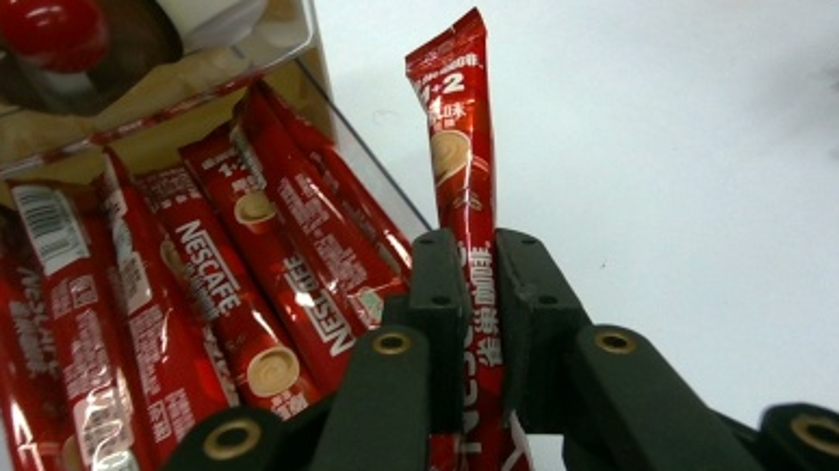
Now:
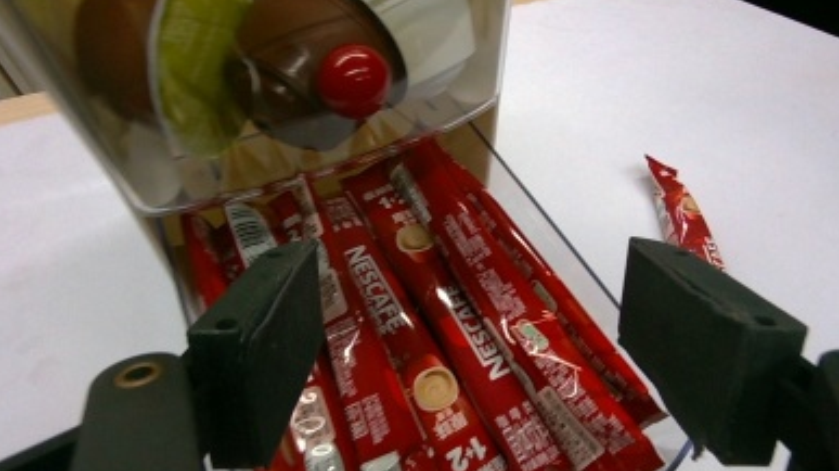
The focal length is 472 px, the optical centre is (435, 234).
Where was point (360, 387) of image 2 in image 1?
[165, 383]
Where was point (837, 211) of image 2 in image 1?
[731, 140]
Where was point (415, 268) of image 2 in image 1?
[255, 240]
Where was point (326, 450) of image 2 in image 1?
[119, 459]
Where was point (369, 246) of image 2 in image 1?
[206, 220]
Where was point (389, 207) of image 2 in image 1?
[229, 174]
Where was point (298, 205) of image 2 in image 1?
[106, 182]
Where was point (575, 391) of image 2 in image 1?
hidden
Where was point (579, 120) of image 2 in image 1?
hidden
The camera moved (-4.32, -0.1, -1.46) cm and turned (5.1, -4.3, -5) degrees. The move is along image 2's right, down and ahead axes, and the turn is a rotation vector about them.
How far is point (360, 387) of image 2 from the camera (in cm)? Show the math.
Match in image 1: (165, 383)
Lens distortion: small
Corrected for the turn = (165, 383) rotated by (-5.1, 4.3, 5) degrees = (190, 401)
Disparity in x = 190 - 360 = -170 px
Pixels from centre = 190 - 435 = -245 px
Depth = (focal length * move right - pixels from centre * move ahead) / disparity = (472 * (-4.32) - (-245) * (-1.46)) / (-170) = (-2039.04 - 357.7) / (-170) = -2396.74 / (-170) = 14.1 cm
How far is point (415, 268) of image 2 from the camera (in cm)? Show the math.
Match in image 1: (255, 240)
Lens distortion: small
Corrected for the turn = (255, 240) rotated by (-5.1, 4.3, 5) degrees = (292, 268)
Disparity in x = 292 - 415 = -123 px
Pixels from centre = 292 - 435 = -143 px
Depth = (focal length * move right - pixels from centre * move ahead) / disparity = (472 * (-4.32) - (-143) * (-1.46)) / (-123) = (-2039.04 - 208.78) / (-123) = -2247.82 / (-123) = 18.3 cm
